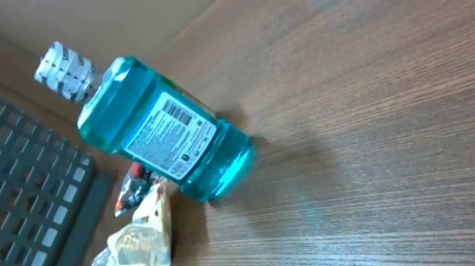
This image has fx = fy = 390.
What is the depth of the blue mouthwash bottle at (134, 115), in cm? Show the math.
Physical size: about 17.7 cm
Opposite edges: (43, 57), (239, 181)
Size in pixels = sqrt((239 - 43)^2 + (181 - 57)^2) = 232 px
Depth = focal length * physical size / size in pixels = 390 * 17.7 / 232 = 29.8 cm
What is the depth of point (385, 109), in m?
0.251
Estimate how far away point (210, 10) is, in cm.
67.6
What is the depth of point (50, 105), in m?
0.969
